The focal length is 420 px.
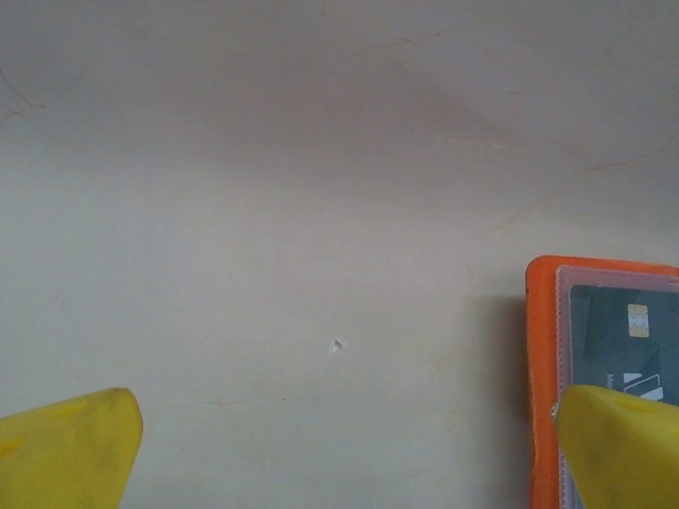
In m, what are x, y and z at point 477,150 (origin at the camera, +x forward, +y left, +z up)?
(0.173, -0.057, 0.043)

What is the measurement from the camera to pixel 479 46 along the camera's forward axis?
182 millimetres

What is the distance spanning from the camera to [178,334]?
0.163 meters

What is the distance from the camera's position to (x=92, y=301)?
16.7cm

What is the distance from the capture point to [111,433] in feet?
0.277

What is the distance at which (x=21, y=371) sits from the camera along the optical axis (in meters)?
0.163

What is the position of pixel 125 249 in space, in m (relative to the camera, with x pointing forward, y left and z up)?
(0.170, 0.088, 0.002)

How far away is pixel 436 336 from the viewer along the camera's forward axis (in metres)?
0.161

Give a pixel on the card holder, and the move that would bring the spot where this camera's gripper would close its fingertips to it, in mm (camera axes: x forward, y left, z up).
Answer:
(541,371), offset (51, -69, -6)

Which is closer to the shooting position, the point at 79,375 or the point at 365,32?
the point at 79,375

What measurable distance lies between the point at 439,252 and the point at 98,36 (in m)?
0.181

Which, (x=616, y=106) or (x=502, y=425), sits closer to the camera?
(x=502, y=425)

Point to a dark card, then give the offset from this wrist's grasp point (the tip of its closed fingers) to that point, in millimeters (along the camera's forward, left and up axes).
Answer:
(626,337), offset (52, -100, 5)

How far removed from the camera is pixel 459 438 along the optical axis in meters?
0.154

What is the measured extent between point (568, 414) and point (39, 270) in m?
0.192

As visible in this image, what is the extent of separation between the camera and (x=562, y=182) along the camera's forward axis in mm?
170

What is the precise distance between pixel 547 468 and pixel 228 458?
0.114 metres

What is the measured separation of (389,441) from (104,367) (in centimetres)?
11.4
